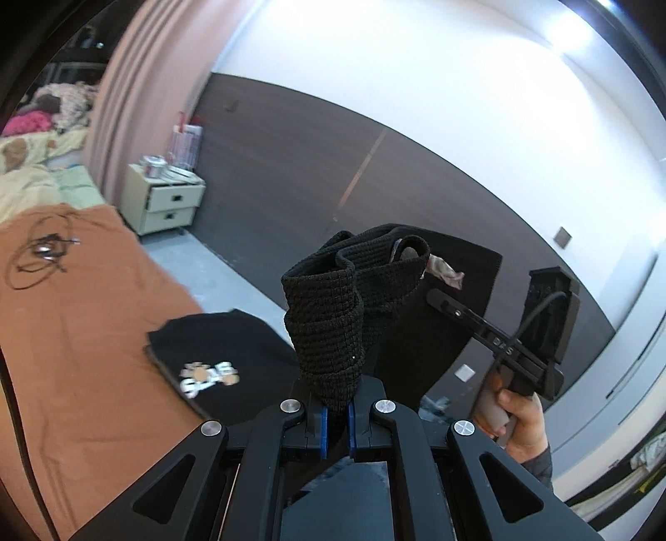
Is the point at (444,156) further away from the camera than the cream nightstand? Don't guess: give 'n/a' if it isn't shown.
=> Nope.
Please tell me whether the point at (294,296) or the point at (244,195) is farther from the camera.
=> Depth comparison of the point at (294,296) and the point at (244,195): the farther is the point at (244,195).
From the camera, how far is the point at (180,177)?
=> The distance between the camera and the point at (180,177) comes out to 1136 mm.
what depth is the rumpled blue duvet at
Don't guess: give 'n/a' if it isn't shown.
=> n/a
